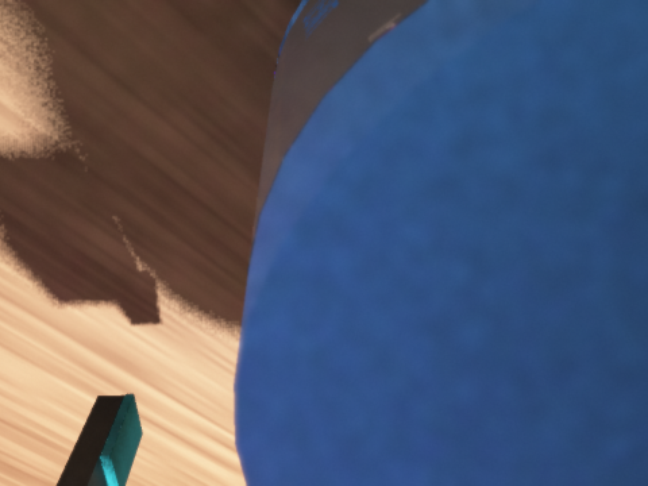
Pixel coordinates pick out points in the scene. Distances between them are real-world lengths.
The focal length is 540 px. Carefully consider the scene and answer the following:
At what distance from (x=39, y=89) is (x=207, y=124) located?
0.04 metres

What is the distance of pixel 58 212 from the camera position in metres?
0.13

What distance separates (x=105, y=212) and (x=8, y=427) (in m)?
0.08

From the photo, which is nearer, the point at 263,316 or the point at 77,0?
the point at 263,316

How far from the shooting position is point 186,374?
15.5 centimetres

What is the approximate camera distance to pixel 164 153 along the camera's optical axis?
12.3 centimetres

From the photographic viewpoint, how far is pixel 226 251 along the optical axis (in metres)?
0.14

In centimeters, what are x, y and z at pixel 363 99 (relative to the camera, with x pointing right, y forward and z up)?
(0.2, 3.1, 0.8)

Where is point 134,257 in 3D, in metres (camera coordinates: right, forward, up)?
(-0.047, 0.136, -0.004)

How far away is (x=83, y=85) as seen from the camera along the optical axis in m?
0.12

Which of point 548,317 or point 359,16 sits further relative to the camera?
point 359,16

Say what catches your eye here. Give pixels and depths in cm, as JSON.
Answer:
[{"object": "bottle", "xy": [504, 247], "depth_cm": 2.1}]

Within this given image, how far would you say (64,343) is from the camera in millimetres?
147

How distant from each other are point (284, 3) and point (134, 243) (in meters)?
0.07

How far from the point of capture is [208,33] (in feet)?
0.37

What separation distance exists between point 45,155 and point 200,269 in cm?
4.4

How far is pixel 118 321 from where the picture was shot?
14.5cm
